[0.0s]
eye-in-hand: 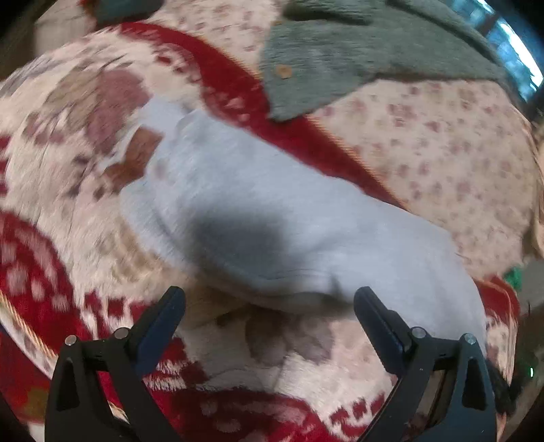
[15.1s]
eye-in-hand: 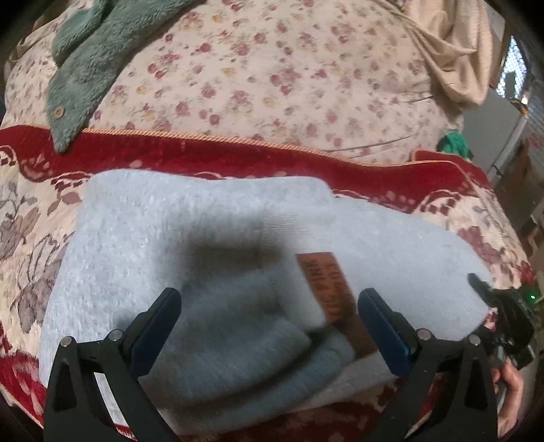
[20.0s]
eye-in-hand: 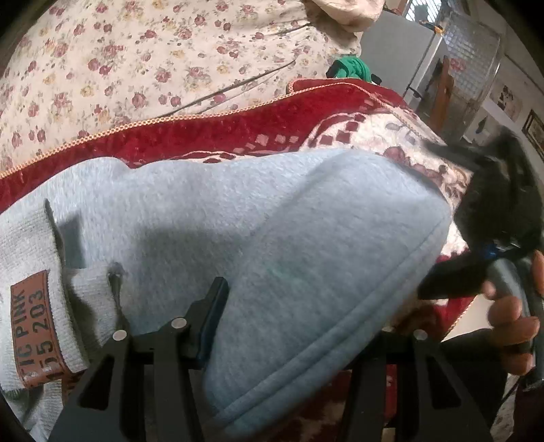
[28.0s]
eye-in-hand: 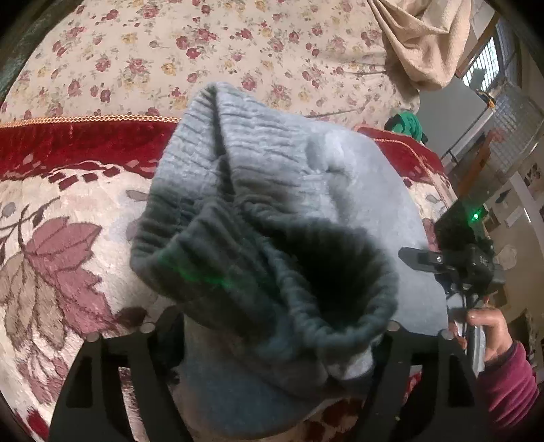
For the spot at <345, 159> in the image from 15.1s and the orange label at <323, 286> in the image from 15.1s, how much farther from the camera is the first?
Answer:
0.287 m.
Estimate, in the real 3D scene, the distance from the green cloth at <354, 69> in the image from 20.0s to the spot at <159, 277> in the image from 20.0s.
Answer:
0.683 m.
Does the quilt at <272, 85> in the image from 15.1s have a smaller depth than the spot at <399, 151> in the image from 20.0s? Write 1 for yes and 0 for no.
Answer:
0
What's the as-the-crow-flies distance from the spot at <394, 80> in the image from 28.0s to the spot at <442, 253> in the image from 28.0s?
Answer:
0.597 m.
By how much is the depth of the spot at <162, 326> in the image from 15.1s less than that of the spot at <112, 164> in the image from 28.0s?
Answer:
0.129 m.
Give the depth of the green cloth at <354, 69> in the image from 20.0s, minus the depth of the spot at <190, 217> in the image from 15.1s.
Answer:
0.315 m.
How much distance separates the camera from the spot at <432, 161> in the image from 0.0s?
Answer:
0.341 m.
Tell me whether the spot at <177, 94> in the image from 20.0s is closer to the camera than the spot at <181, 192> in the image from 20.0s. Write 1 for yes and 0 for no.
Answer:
0
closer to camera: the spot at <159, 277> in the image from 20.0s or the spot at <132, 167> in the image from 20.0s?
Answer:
The spot at <159, 277> in the image from 20.0s.
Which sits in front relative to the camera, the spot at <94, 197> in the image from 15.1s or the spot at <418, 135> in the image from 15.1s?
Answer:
The spot at <94, 197> in the image from 15.1s.
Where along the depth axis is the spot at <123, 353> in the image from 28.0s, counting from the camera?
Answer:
0.053 m.
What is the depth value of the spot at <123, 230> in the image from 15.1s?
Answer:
0.125 m.
